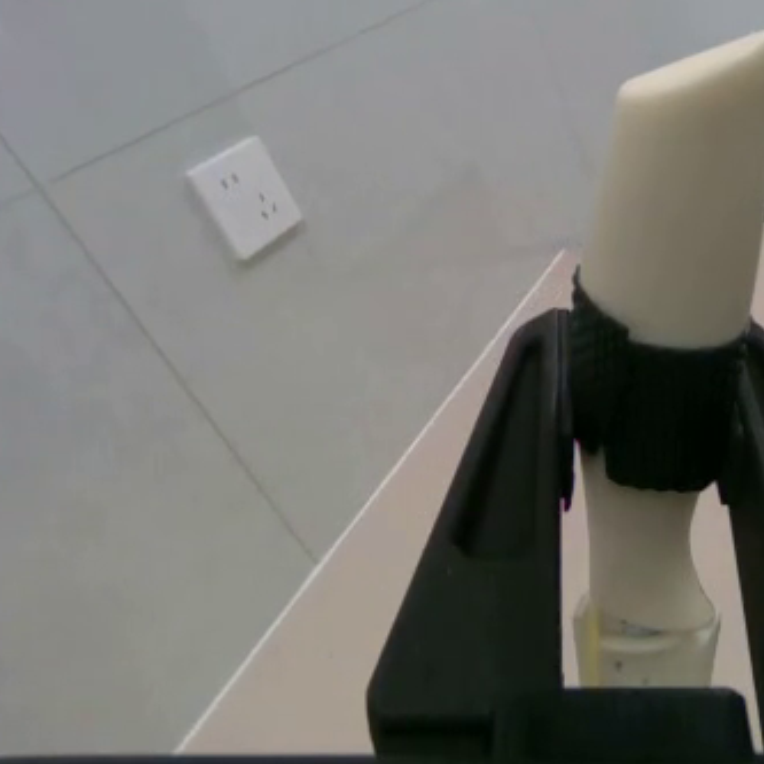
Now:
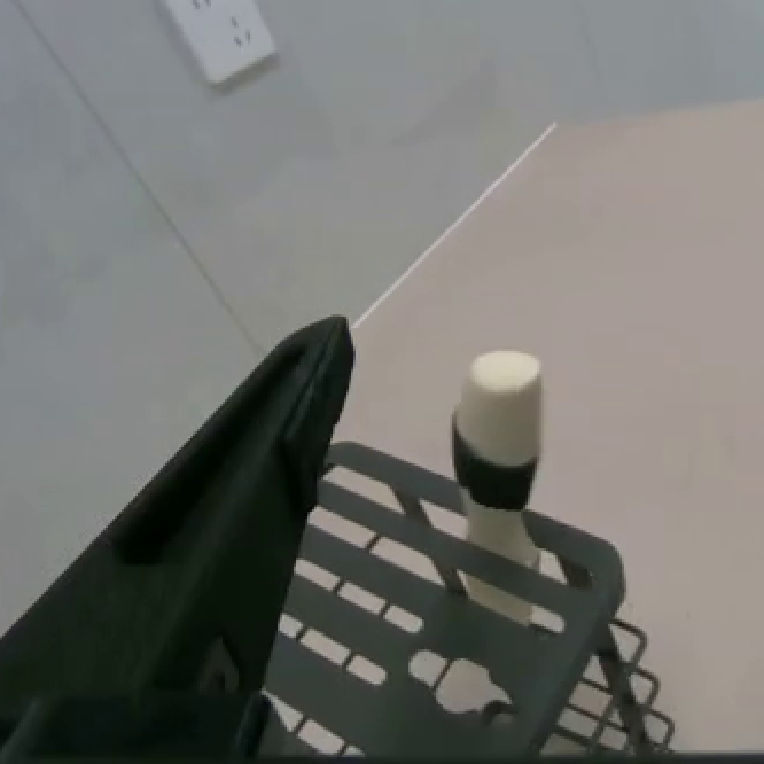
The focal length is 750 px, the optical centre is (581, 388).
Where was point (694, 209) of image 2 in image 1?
hidden
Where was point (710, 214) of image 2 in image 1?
hidden
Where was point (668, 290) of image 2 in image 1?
hidden
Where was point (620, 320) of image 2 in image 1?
hidden
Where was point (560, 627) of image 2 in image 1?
out of view
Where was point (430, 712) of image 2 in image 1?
out of view
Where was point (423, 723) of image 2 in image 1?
out of view
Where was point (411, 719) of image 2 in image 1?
out of view
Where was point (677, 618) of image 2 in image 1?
out of view
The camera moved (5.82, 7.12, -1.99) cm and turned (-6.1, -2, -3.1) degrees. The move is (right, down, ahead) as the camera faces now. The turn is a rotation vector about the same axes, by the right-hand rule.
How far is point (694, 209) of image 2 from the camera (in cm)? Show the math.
In image 1: hidden, so can't triangulate
Depth: about 81.1 cm
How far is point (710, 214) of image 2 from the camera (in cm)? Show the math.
In image 1: hidden, so can't triangulate
Depth: about 79.5 cm
